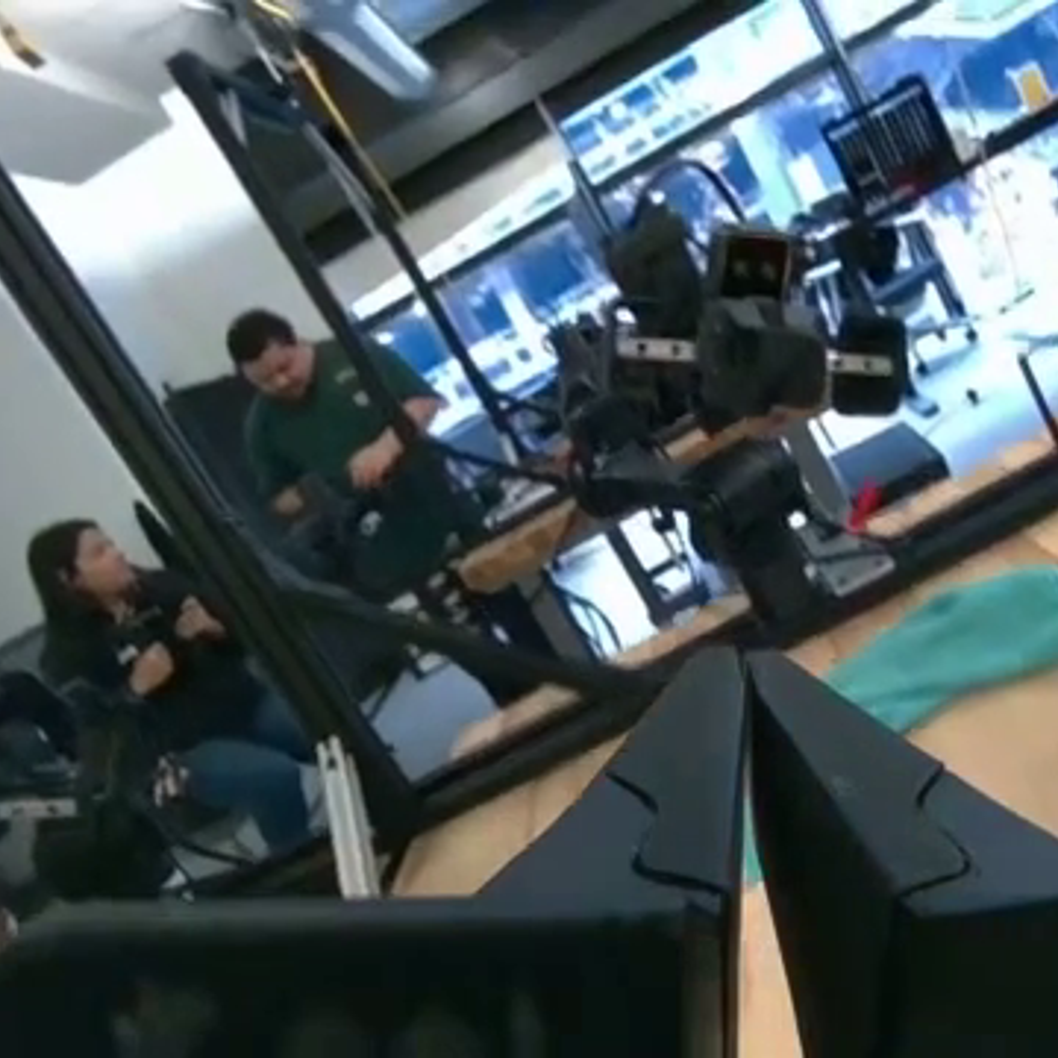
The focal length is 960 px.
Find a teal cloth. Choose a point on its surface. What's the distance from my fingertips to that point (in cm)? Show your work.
Where the fingertips would meet: pixel (764, 689), depth ≈ 10.9 cm
Teal cloth: pixel (1006, 627), depth ≈ 56.1 cm
Forward = object depth − fingertip depth = 56.1 − 10.9 = 45.2 cm
Right of the fingertips ≈ 18.6 cm
Down from the fingertips ≈ 4.1 cm
Distance = √(forward² + right² + down²) = √(45.2² + 18.6² + 4.1²) = 49.0 cm
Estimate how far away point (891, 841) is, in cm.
6.6
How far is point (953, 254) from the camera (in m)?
4.124
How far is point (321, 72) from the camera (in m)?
4.180
